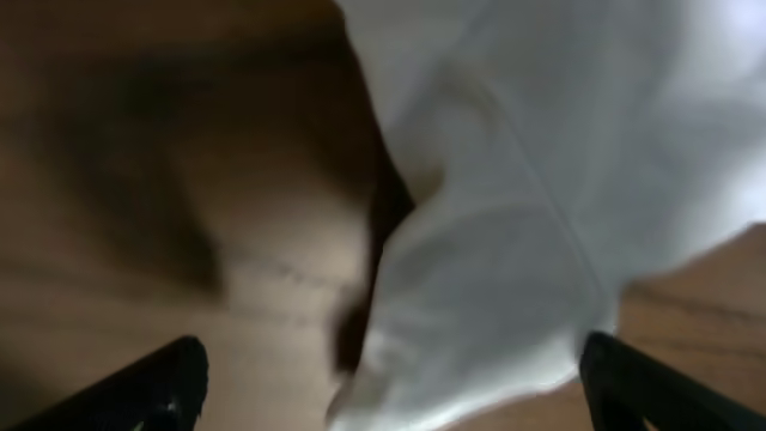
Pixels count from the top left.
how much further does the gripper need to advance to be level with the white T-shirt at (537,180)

The white T-shirt at (537,180) is 2.6 cm ahead.

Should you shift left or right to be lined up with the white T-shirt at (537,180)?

Right!

